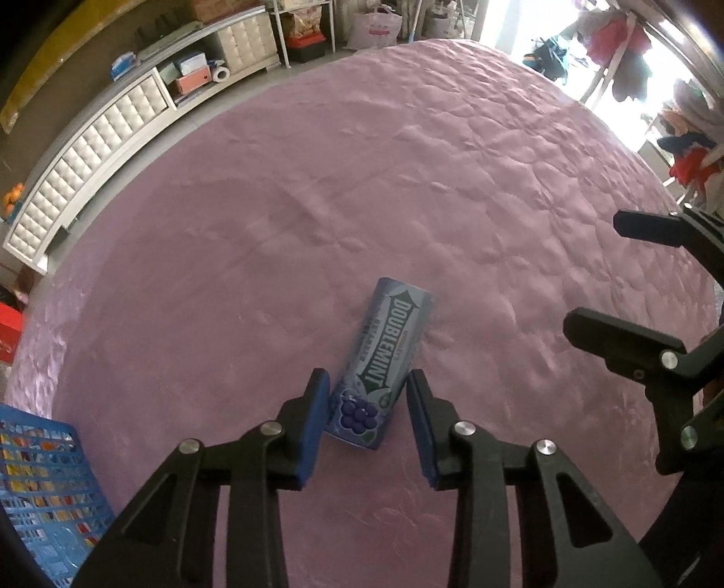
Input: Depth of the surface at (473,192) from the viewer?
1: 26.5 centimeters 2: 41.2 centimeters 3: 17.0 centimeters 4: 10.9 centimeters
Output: 3
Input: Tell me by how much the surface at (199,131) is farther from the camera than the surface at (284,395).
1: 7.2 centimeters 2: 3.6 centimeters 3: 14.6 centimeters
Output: 1
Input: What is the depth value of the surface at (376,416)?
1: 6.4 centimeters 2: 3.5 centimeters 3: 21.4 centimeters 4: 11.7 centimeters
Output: 4
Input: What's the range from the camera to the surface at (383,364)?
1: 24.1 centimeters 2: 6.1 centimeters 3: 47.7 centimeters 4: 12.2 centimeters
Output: 4
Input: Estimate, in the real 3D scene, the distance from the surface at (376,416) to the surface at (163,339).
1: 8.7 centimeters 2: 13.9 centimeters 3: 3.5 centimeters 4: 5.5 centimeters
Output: 2
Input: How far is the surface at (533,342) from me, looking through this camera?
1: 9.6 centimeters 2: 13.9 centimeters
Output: 2
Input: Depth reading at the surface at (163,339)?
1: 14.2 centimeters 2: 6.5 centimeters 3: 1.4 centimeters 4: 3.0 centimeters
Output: 1
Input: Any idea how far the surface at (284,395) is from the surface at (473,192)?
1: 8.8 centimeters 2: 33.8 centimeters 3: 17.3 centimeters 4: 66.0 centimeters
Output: 3
